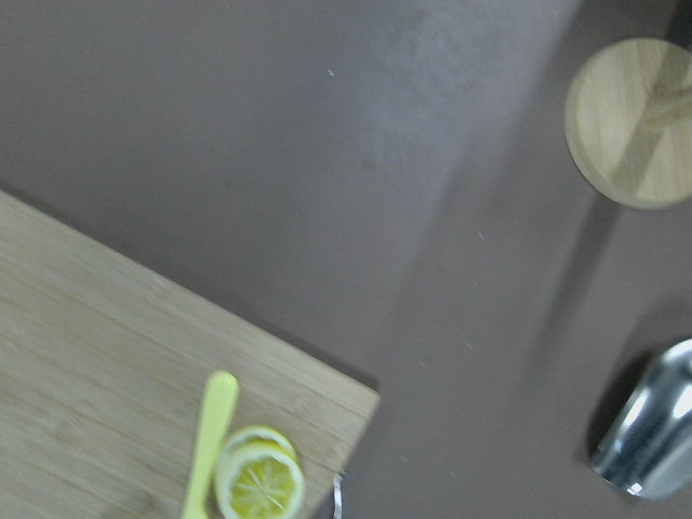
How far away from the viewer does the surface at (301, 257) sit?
0.392 m
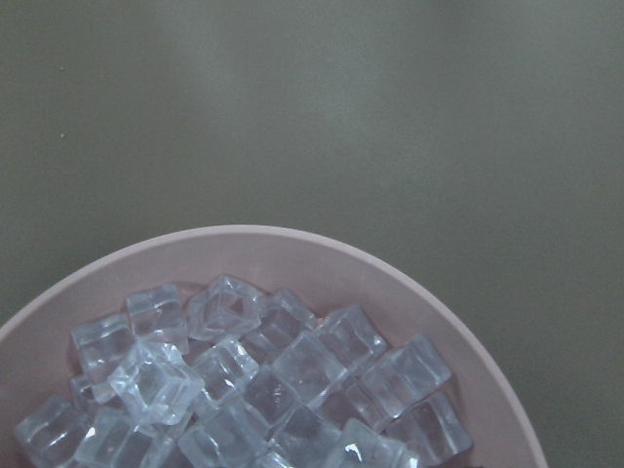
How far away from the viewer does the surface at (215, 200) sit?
0.286 m
